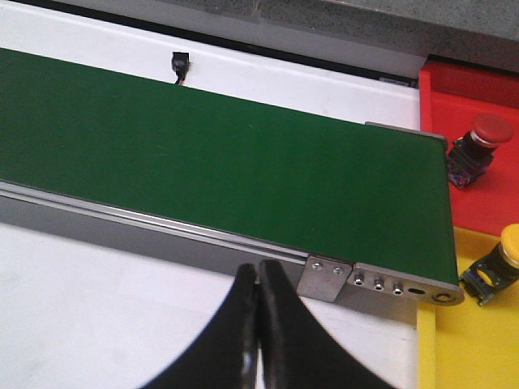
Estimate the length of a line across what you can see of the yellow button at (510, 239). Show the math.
True size ≈ 3.0 cm
Edges: (510, 225), (510, 263)
Size in the image = 263 − 225 = 38 px
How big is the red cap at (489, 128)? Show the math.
True size ≈ 3.7 cm
Edges: (472, 128), (512, 128)
Size in the image = 512 − 472 = 40 px
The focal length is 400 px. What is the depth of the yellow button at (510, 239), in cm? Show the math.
Depth = focal length × true size ÷ size in the image = 400 × 3.0 ÷ 38 = 31.6 cm
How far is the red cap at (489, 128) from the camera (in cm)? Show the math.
Depth = focal length × true size ÷ size in the image = 400 × 3.7 ÷ 40 = 37.0 cm
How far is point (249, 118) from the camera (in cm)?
37.2
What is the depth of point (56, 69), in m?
0.391
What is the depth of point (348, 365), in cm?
6.6
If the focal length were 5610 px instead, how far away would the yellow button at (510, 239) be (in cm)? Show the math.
Depth = focal length × true size ÷ size in the image = 5610 × 3.0 ÷ 38 = 442.9 cm
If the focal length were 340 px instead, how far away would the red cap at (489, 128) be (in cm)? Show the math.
Depth = focal length × true size ÷ size in the image = 340 × 3.7 ÷ 40 = 31.4 cm
